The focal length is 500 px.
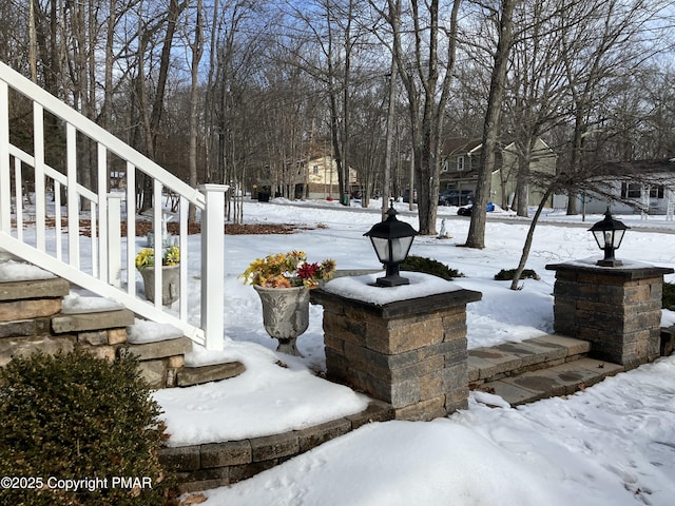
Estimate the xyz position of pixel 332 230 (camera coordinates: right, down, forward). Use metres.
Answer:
(-0.14, -0.69, 15.08)

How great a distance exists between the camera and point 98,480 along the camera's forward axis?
1.79 meters

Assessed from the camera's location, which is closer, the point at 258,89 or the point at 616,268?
the point at 616,268

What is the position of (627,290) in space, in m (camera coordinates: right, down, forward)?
(2.51, 0.32, 4.31)

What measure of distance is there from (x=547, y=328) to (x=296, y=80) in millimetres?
16281

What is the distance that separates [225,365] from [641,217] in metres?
24.1

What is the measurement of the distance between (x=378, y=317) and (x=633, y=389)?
249 centimetres

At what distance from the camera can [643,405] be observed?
11.7ft

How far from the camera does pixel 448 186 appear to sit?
43281 millimetres

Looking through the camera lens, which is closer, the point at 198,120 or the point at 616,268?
the point at 616,268

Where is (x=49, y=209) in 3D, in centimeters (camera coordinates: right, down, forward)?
(-1215, -184, 2091)

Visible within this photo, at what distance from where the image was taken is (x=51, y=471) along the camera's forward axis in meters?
1.73

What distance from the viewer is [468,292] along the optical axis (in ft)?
10.1

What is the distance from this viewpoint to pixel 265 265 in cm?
368

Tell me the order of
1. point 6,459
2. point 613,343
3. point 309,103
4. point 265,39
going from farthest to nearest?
1. point 309,103
2. point 265,39
3. point 613,343
4. point 6,459

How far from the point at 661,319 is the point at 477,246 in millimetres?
5707

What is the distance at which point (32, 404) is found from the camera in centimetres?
181

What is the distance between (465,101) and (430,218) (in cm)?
314

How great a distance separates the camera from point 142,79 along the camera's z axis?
16.1 meters

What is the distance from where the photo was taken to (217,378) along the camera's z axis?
115 inches

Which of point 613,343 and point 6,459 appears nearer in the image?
point 6,459

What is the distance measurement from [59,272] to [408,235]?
6.45ft

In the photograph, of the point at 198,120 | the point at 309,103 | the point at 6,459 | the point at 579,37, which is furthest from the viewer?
the point at 309,103
